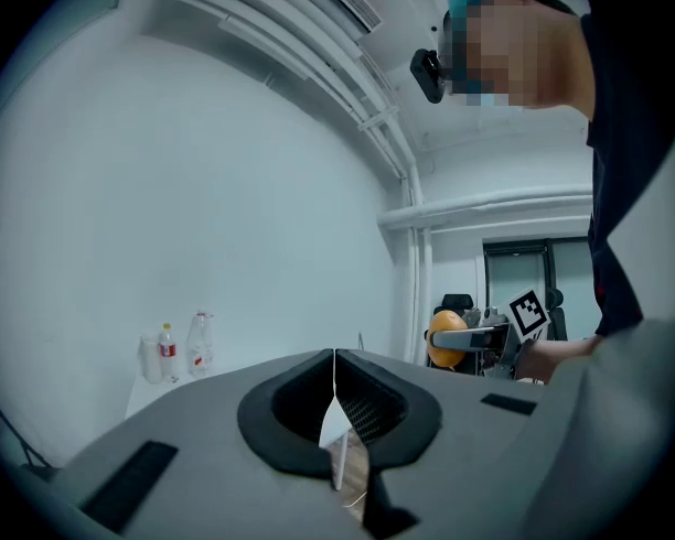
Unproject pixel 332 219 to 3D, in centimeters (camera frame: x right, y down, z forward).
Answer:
(-4.0, -41.5, 133.4)

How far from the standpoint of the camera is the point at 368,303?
171.0 cm

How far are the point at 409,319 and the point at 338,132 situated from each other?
7.388 ft

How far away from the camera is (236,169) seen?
74.2cm

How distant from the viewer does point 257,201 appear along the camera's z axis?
84.6 cm

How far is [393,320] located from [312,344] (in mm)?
1358

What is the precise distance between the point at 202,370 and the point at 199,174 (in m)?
0.91

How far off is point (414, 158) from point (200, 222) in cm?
226.0

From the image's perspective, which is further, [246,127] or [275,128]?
[275,128]

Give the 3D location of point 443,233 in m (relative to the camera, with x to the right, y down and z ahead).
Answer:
(1.335, -0.459, 1.863)

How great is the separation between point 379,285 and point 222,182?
176.2 cm

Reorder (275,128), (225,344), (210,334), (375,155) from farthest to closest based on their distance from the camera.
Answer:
(375,155) > (275,128) > (225,344) > (210,334)

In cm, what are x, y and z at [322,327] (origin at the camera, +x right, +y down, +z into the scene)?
(-10.9, 43.2, 119.6)

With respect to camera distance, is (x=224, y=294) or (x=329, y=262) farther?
(x=329, y=262)

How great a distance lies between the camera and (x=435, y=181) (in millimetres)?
1826

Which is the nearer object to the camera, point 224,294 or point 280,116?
point 224,294

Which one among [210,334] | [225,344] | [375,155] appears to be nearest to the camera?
[210,334]

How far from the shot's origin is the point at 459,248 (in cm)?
174.4

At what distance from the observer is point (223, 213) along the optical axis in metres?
0.70

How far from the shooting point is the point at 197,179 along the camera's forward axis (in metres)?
0.59

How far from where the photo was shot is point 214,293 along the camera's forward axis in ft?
2.18

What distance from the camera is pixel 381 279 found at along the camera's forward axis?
195.4 cm

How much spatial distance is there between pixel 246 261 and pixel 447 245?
6.920 feet
